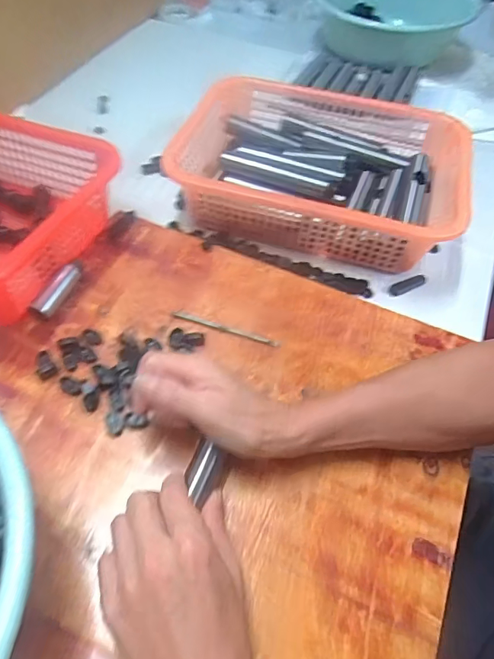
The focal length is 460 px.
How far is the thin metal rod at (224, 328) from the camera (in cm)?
47.7
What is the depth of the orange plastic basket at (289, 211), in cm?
58.6
